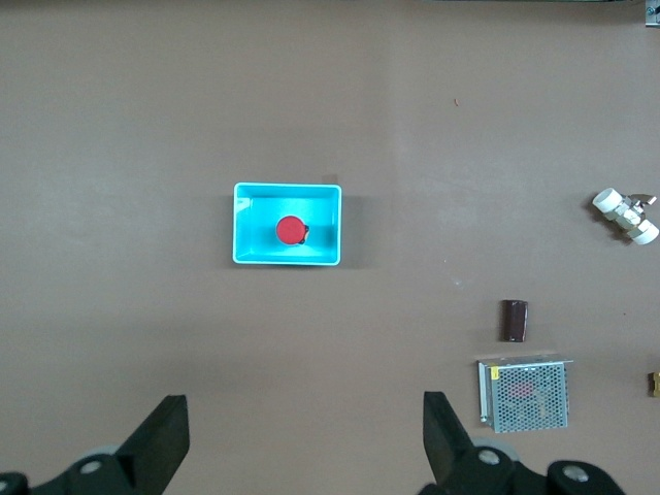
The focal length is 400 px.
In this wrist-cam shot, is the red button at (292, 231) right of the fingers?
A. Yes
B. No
B
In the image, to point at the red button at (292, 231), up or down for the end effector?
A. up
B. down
A
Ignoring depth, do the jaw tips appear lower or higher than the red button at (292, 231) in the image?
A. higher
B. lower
B
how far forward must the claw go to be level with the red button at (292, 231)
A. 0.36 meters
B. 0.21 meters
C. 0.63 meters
A
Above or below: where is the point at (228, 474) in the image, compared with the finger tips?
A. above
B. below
B
